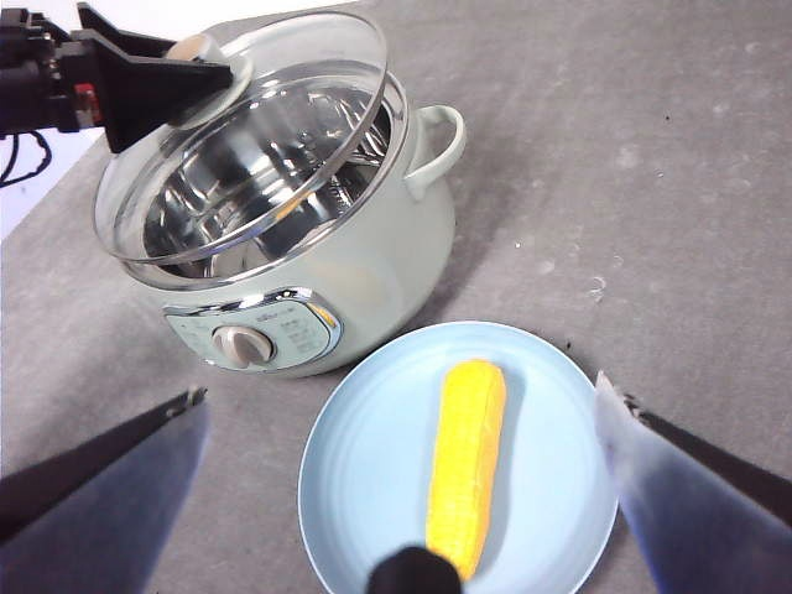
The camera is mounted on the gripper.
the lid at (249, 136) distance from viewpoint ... 47.4 centimetres
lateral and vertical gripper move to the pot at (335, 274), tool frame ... 4.4 centimetres left, 4.4 centimetres down
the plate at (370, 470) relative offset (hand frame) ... 2.3 centimetres left, 17.3 centimetres down, 19.2 centimetres forward
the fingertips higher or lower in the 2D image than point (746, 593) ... higher
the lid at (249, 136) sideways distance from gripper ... 13.2 centimetres left
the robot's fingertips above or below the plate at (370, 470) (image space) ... above
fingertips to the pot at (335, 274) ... 23.1 centimetres
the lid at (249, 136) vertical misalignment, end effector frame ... 2.6 centimetres up
